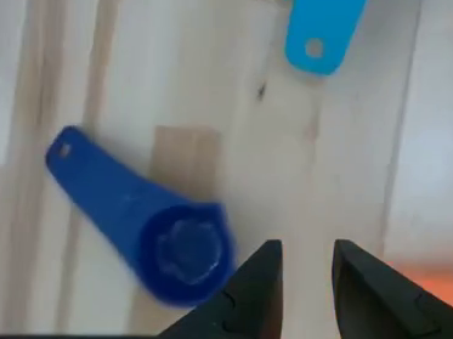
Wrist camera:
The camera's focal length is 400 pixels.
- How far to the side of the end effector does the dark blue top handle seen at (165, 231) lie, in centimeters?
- Should be 6.7 centimeters to the left.
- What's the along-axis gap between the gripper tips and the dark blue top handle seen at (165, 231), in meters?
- 0.095 meters.
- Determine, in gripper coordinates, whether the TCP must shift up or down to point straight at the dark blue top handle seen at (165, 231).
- It's down in the gripper's frame.
